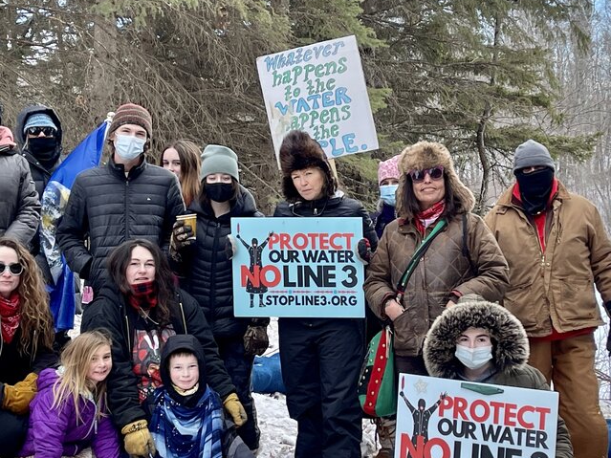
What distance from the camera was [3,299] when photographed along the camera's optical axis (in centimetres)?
436

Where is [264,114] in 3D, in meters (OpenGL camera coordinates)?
(-0.65, 1.84, -11.33)

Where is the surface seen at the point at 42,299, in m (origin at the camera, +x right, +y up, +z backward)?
(-1.62, -0.44, -4.51)

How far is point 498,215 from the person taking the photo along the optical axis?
4716 millimetres

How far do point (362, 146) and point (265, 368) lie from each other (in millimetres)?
2363

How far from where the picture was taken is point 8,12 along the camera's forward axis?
33.6 ft

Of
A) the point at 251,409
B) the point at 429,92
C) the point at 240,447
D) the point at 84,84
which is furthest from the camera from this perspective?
the point at 429,92

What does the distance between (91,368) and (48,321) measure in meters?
0.58

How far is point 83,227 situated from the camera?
476 centimetres

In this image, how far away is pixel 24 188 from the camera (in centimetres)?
535

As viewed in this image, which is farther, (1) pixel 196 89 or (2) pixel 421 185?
(1) pixel 196 89

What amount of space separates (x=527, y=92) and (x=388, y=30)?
115 inches

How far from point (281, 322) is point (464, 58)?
989cm

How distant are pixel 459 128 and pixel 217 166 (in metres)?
9.46

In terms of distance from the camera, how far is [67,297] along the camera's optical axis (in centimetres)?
535

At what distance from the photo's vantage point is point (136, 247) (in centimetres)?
423

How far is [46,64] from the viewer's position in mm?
10117

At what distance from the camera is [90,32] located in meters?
9.77

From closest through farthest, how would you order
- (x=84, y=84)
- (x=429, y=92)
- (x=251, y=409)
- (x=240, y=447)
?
(x=240, y=447) < (x=251, y=409) < (x=84, y=84) < (x=429, y=92)

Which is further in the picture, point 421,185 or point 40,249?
point 40,249

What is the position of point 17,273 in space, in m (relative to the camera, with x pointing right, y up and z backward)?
(-1.71, -0.27, -4.36)

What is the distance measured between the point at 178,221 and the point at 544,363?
99.0 inches

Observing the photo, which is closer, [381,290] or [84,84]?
[381,290]
